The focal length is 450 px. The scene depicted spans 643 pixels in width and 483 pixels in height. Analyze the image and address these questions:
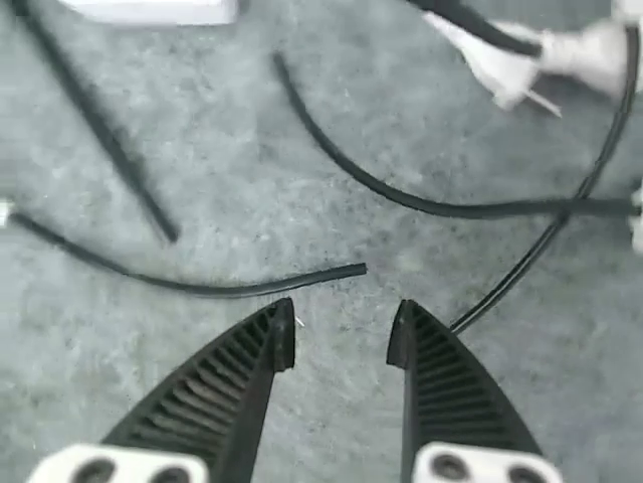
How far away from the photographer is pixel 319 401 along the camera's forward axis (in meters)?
0.170

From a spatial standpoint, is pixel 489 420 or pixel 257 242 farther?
pixel 257 242

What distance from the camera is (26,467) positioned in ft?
0.576

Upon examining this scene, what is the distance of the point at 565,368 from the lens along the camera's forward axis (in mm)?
167

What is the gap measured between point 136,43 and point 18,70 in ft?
0.137

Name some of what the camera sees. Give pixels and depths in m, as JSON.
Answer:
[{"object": "white plug", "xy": [502, 62], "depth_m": 0.141}]

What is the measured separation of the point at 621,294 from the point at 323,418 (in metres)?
0.117

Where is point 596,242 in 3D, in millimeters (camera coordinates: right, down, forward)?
(93, 0, 160)

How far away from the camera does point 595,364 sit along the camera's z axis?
166 mm

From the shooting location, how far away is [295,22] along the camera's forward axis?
151 millimetres

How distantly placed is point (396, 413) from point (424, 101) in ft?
0.371

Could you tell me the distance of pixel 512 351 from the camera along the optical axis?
6.53 inches

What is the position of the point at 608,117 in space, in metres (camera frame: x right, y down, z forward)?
(0.094, -0.042, 0.154)

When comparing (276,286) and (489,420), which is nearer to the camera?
(489,420)

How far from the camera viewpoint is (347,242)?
161mm

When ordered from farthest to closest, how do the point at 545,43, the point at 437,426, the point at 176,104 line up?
the point at 176,104
the point at 545,43
the point at 437,426

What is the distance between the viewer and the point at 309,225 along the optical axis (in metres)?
0.161
